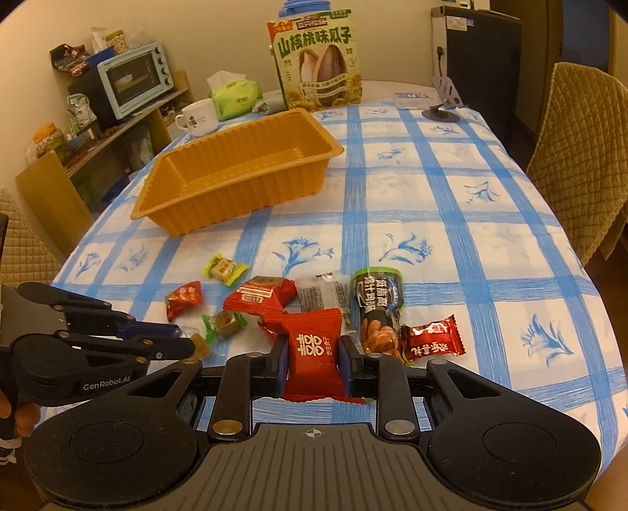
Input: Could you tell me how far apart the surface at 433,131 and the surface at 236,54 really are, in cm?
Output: approx 115.9 cm
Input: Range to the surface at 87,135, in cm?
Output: Approximately 79.9 cm.
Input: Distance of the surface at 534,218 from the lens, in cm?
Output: Around 29.4 cm.
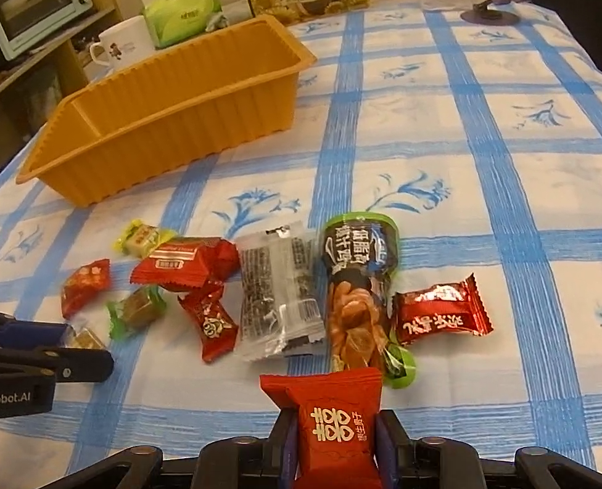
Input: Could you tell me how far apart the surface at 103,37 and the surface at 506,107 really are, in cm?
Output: approx 63.5 cm
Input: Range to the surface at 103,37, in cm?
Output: Approximately 67.2 cm.
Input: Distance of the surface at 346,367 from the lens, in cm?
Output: Around 20.4 cm.
